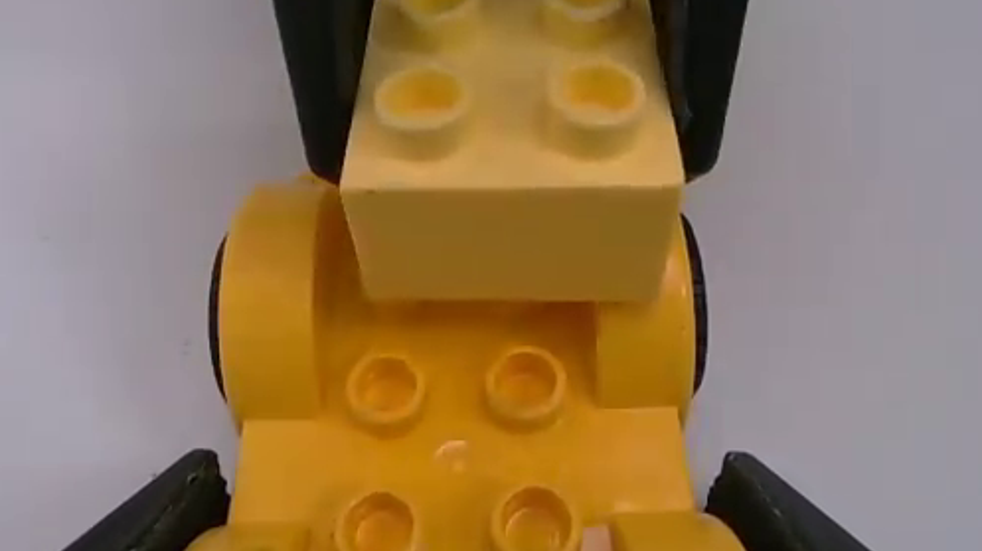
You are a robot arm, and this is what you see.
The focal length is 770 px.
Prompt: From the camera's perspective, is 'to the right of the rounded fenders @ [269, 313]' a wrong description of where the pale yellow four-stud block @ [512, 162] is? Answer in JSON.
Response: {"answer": "no"}

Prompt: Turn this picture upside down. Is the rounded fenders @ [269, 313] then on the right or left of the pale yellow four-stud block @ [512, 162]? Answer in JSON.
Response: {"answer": "right"}

